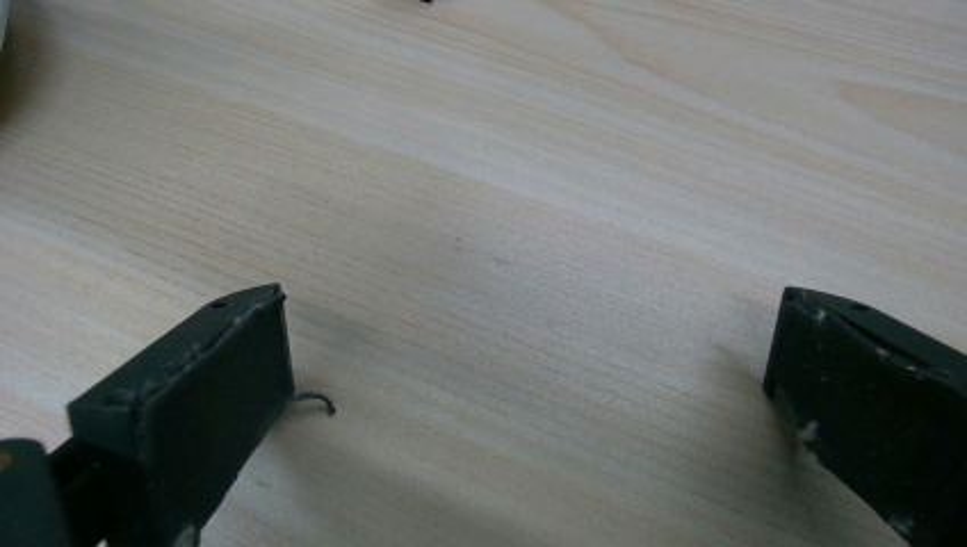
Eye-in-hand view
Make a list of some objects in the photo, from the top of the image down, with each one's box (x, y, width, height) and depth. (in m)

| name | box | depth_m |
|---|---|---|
| small black object | [0, 285, 294, 262] | 0.062 |
| small black object | [764, 287, 203, 260] | 0.075 |

